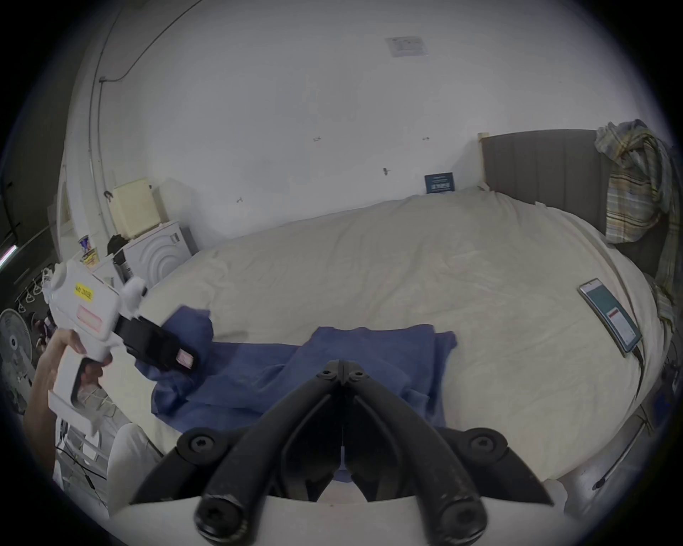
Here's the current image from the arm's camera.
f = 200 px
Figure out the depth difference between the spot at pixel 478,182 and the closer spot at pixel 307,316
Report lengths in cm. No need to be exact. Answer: 58
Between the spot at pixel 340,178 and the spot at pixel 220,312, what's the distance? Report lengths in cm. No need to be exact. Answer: 97
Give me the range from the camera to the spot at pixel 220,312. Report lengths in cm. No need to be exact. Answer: 43
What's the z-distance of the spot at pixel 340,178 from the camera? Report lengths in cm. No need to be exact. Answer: 109
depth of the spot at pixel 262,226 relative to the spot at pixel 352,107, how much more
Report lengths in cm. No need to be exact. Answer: 43
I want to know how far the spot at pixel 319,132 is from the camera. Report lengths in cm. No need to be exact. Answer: 97
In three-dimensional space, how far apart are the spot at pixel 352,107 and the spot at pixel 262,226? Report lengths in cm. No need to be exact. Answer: 95
